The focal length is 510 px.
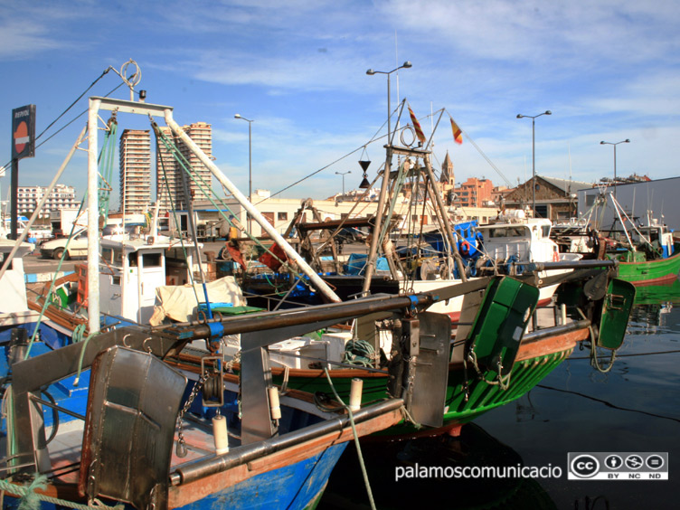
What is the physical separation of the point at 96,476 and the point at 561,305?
7236 mm

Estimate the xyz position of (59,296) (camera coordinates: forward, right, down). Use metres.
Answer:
(11.36, -6.27, 0.92)

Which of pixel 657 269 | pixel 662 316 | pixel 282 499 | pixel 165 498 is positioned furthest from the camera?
pixel 657 269

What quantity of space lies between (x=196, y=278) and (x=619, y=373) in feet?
33.6

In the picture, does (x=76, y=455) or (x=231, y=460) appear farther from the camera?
(x=76, y=455)

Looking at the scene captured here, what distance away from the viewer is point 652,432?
8882mm

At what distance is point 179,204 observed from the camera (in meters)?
34.6

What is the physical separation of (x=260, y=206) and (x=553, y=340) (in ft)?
121

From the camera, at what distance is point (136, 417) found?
310 centimetres

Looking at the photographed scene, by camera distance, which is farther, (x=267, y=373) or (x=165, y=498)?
(x=267, y=373)

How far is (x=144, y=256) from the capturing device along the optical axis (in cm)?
961

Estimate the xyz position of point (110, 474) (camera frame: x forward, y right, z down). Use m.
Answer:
(3.14, -1.41, 1.35)

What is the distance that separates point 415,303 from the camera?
186 inches

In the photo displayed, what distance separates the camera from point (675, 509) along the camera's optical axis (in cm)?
638

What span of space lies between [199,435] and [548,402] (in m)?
7.51

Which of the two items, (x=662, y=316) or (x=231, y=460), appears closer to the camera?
(x=231, y=460)

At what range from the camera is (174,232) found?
1045 centimetres

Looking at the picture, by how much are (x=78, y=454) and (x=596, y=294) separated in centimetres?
730

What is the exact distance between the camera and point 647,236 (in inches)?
1249

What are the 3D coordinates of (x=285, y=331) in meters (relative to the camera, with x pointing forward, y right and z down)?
(4.26, -0.46, 0.64)

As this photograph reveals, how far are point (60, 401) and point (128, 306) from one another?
3.24m

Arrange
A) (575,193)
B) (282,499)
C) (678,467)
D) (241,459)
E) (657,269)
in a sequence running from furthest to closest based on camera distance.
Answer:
(575,193) > (657,269) > (678,467) > (282,499) > (241,459)

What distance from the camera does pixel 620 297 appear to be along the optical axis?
8.20 m
